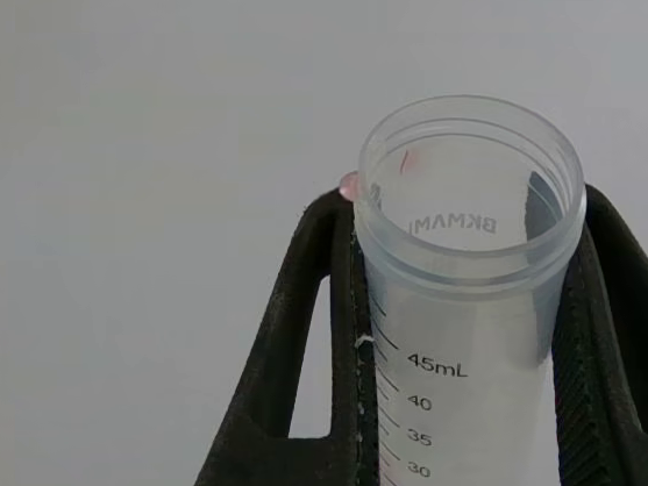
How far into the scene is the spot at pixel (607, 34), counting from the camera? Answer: Close to 0.364m.
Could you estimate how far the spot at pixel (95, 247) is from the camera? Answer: Somewhere near 0.359m.
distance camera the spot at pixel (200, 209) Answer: 0.360m, roughly.
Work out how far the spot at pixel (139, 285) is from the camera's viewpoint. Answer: Approximately 0.353m.
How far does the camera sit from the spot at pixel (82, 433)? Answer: I'd estimate 0.339m.
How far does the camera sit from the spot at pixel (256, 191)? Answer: I'd say 0.360m.
